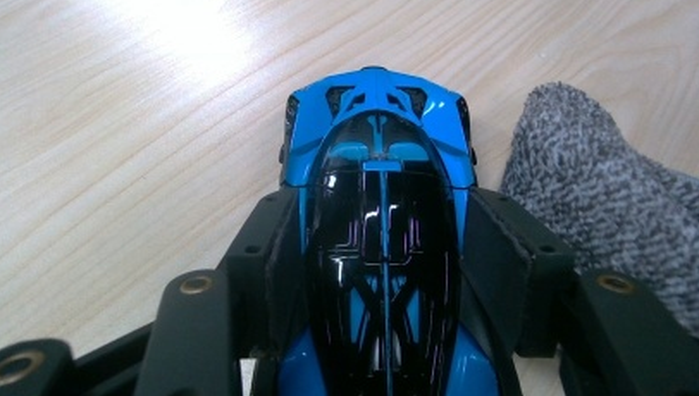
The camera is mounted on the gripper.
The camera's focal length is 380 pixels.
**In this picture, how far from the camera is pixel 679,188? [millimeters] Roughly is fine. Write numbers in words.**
One hundred eleven millimetres.

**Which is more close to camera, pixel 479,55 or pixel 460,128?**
Pixel 460,128.

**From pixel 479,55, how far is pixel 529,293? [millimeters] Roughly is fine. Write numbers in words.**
One hundred forty-six millimetres.

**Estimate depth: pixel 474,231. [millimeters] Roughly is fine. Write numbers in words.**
Ninety millimetres.

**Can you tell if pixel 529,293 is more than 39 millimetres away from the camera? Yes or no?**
Yes.

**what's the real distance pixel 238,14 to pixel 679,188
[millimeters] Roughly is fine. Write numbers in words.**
Two hundred three millimetres.

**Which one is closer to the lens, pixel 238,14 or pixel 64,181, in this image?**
Pixel 64,181.

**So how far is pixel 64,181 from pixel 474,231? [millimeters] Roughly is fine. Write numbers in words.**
One hundred fifty-seven millimetres.

